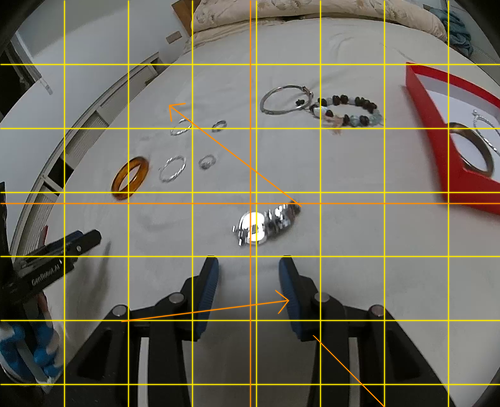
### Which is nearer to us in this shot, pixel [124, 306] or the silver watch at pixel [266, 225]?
Pixel [124, 306]

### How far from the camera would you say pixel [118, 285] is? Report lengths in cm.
15.5cm

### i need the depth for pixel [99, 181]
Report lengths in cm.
31.6cm

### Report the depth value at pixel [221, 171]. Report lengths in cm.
18.5cm

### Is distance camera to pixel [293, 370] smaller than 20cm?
Yep

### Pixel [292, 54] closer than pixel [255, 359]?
Nope

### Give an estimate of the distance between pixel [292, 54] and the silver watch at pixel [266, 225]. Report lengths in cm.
38.8cm

